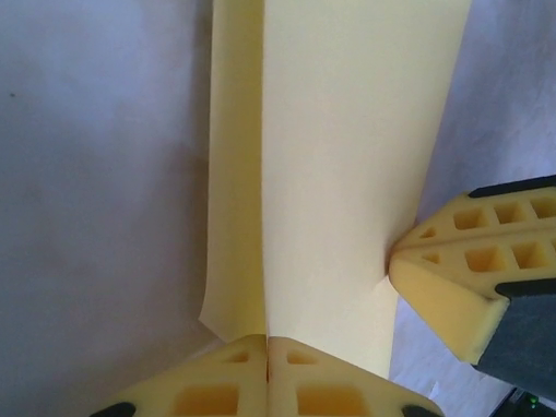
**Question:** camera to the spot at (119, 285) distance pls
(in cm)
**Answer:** The spot at (119, 285) has a depth from the camera of 8.0 centimetres.

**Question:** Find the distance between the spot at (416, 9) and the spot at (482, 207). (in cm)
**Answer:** A straight line from the spot at (416, 9) to the spot at (482, 207) would be 7.0 centimetres long.

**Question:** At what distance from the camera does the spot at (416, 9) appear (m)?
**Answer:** In this image, the depth of the spot at (416, 9) is roughly 0.122 metres.

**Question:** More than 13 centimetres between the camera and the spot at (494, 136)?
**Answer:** yes

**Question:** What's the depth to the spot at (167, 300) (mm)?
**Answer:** The depth of the spot at (167, 300) is 89 millimetres.

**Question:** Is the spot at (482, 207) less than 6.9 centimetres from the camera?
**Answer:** no

